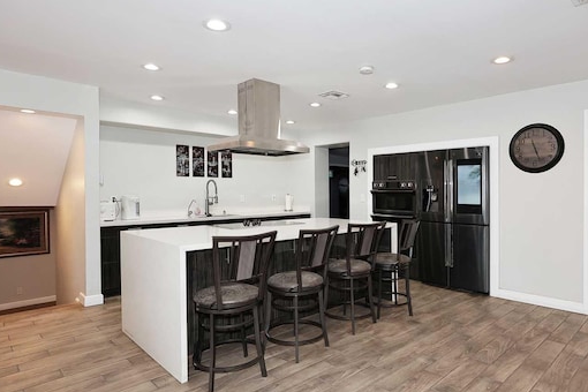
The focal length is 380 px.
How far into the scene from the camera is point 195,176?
247 inches

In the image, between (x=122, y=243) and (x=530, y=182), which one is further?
(x=530, y=182)

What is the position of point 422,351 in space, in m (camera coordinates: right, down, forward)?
(1.04, 1.25, 3.01)

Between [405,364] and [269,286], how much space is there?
1.19 m

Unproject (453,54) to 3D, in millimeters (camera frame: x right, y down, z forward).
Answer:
(1370, -1208, 3195)

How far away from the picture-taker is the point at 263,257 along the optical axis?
2686 millimetres

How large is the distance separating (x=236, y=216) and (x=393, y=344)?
11.7 feet

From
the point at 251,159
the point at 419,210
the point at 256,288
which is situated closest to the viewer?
the point at 256,288

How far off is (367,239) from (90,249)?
3.12m

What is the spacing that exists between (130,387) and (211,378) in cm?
56

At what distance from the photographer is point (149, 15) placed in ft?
8.66

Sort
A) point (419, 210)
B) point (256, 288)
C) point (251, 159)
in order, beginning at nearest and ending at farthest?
point (256, 288) < point (419, 210) < point (251, 159)

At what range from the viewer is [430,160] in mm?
5084

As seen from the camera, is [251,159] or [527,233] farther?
[251,159]

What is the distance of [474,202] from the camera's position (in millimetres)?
4671

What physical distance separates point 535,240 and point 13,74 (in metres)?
5.76

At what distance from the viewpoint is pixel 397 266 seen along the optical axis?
377 centimetres

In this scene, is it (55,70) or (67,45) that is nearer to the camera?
(67,45)

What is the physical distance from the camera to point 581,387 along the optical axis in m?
2.38

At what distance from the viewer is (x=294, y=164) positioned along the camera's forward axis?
7.42m

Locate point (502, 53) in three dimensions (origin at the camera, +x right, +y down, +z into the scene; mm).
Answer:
(1767, -1207, 3136)

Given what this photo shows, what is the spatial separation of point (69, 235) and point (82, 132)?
58.5 inches

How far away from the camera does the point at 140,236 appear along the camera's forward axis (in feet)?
10.4
